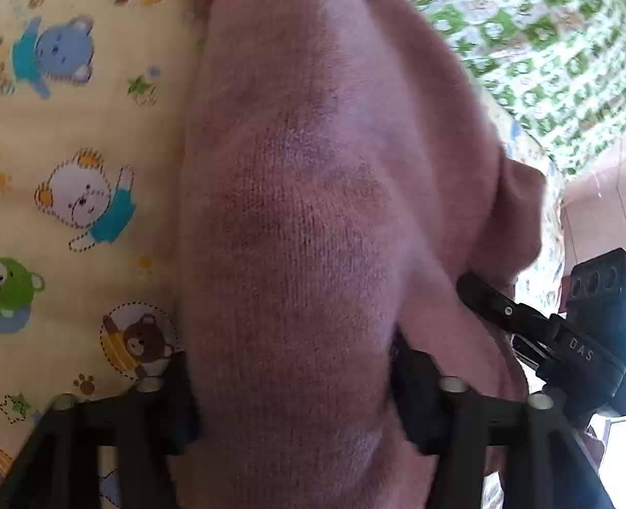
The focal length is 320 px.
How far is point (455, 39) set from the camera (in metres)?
0.220

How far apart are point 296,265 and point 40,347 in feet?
0.279

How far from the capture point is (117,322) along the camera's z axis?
0.089m

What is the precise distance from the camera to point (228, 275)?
0.234ft

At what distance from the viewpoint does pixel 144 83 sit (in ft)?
0.330

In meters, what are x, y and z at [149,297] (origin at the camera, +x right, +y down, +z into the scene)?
(-0.056, 0.015, 0.097)

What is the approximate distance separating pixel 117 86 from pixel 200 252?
0.270 ft

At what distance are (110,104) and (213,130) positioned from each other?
5.4 cm

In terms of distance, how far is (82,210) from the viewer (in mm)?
85

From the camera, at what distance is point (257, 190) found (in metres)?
0.071

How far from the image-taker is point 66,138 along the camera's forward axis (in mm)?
80

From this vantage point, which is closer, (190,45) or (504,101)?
(190,45)

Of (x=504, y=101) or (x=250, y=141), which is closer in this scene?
(x=250, y=141)

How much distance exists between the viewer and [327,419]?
69 millimetres

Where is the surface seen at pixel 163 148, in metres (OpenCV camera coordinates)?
(-0.057, -0.040, 0.105)

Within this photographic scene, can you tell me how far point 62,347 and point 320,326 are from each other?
0.081 m

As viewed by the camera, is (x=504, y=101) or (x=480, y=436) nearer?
(x=480, y=436)
